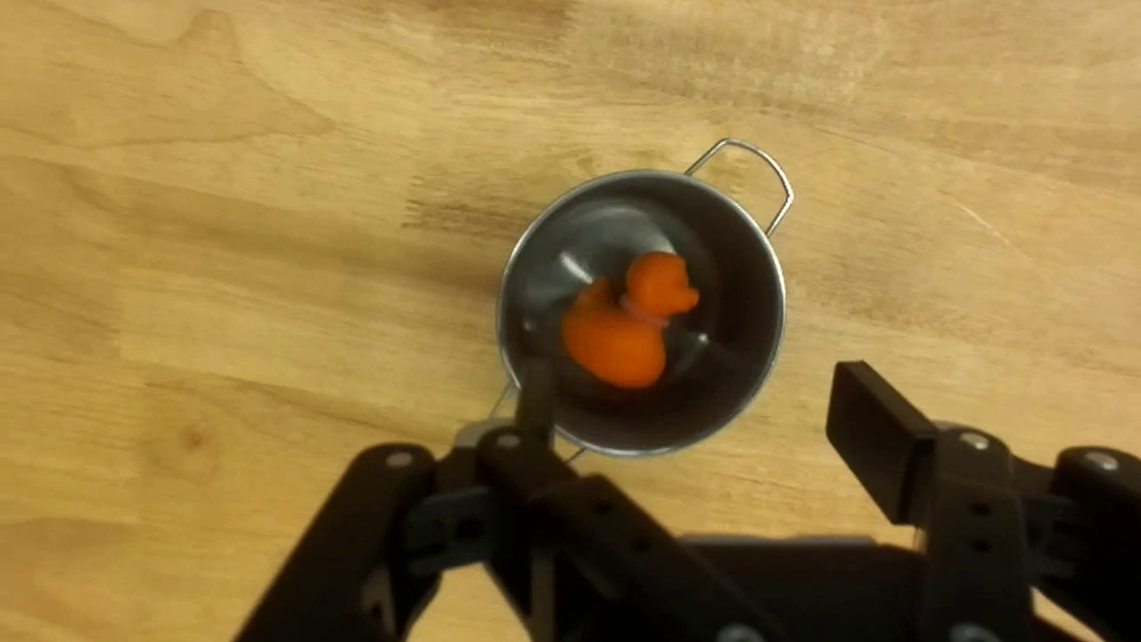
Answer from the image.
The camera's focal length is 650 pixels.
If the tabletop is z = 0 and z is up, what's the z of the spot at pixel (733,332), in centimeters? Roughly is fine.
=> 3 cm
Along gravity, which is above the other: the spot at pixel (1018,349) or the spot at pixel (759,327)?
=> the spot at pixel (759,327)
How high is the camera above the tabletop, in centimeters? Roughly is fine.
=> 28 cm
